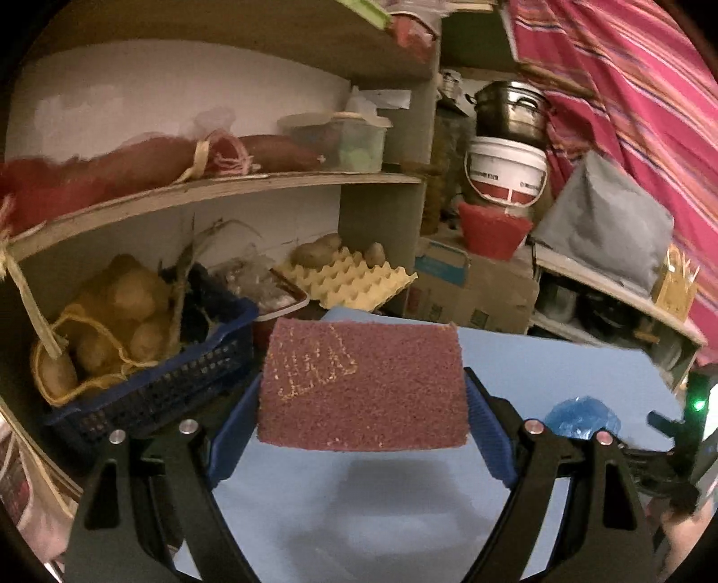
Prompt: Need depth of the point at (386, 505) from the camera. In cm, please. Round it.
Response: 19

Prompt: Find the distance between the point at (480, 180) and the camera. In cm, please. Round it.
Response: 85

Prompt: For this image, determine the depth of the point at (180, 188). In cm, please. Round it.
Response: 22

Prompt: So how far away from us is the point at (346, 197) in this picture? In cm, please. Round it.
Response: 82

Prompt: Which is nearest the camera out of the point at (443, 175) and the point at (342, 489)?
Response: point at (342, 489)

